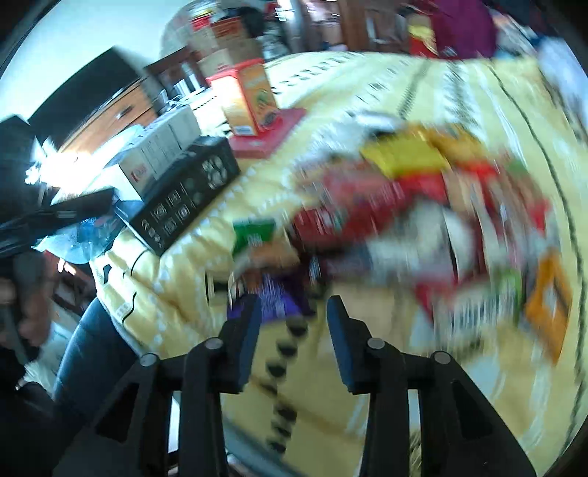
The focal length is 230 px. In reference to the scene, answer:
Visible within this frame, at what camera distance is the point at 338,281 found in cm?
19.4

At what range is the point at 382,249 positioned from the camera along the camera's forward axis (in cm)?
16.7

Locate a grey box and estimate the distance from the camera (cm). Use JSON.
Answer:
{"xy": [162, 150], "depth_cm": 25.2}

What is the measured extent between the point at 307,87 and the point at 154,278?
0.607m

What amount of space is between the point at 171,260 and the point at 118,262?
0.124 meters

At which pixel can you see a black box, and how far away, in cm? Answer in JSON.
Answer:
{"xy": [187, 191], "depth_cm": 27.8}

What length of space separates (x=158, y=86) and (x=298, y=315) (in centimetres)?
193.5

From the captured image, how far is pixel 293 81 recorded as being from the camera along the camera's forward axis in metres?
0.602

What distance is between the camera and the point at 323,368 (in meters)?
0.148

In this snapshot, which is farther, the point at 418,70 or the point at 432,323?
the point at 418,70

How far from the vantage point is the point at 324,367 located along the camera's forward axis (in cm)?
14.9

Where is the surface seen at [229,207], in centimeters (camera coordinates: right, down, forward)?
(-8.9, -5.1, 30.0)

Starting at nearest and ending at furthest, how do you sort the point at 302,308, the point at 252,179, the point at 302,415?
the point at 302,415 < the point at 302,308 < the point at 252,179

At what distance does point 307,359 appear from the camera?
15.6 cm

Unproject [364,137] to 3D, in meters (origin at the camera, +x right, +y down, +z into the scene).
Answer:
(0.099, -0.149, 0.278)

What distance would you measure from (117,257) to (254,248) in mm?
251

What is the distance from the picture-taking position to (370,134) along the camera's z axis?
11.23 inches

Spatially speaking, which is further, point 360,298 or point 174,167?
point 174,167

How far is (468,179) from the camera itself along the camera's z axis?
6.50 inches
